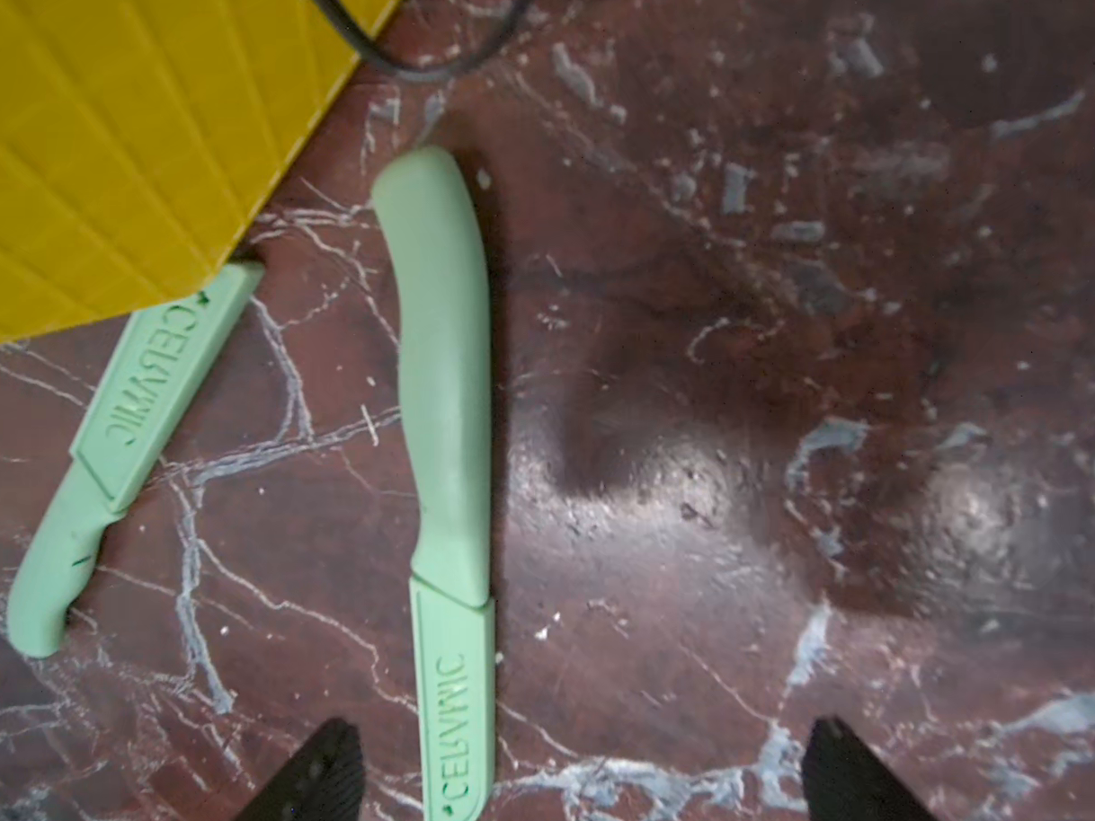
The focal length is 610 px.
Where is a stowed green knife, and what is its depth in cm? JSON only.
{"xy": [422, 200], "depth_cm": 10.4}
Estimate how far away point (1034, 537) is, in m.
0.100
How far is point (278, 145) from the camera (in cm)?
10.8
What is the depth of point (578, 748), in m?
0.149
